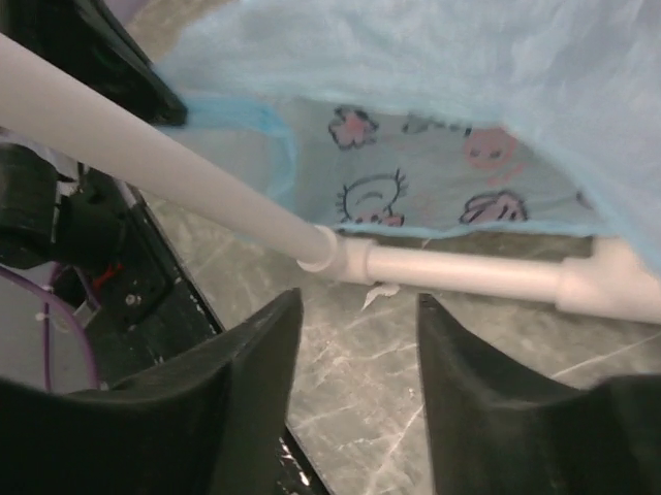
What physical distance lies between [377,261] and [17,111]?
215mm

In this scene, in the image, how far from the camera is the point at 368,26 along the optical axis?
207 mm

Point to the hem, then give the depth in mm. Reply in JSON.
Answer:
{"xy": [465, 227], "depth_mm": 315}

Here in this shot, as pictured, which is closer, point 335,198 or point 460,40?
point 460,40

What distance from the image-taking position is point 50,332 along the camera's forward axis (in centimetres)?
49.7

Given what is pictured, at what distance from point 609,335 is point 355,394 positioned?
0.174m

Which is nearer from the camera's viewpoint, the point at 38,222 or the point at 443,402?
the point at 443,402

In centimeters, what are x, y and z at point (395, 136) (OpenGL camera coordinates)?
(5.3, 9.1, -36.4)

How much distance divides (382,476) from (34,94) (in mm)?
284

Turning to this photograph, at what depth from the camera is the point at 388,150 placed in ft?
1.193

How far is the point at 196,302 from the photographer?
0.418 m

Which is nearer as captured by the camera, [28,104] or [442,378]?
[442,378]

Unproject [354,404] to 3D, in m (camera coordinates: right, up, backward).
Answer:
(0.018, -0.113, -0.322)

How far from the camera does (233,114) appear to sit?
0.956ft

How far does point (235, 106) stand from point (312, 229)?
89 millimetres

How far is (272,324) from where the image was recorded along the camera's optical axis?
11.2cm

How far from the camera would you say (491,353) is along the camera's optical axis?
89 millimetres

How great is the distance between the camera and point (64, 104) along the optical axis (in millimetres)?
159
